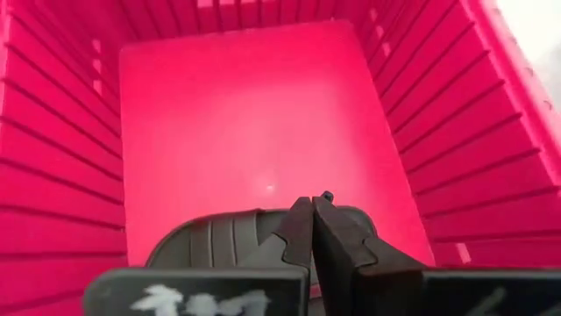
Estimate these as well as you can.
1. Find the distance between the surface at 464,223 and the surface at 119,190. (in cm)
40.3
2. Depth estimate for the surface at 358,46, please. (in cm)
46.0
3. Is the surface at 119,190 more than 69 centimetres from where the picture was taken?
no
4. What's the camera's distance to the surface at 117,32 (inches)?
16.5
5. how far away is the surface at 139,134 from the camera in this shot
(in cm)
39.6
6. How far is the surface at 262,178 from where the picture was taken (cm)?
38.3
